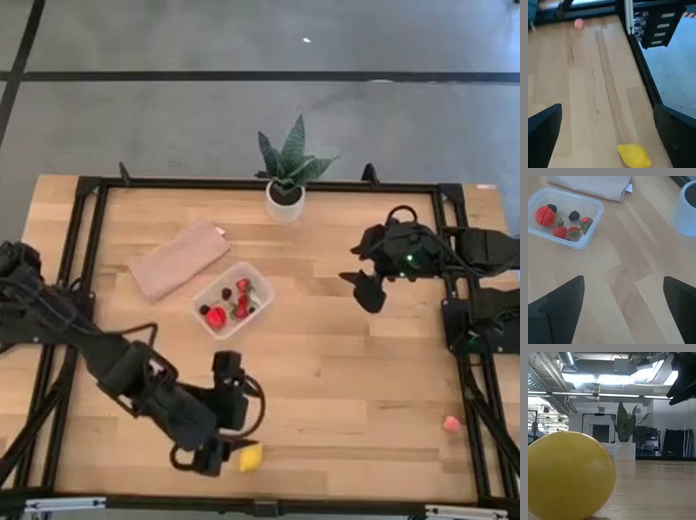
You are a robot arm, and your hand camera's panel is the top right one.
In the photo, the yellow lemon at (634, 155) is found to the right of the gripper.
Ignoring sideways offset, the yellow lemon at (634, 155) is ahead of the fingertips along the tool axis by 11.8 cm.
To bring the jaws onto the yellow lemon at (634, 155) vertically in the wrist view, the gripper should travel 15.9 cm down.
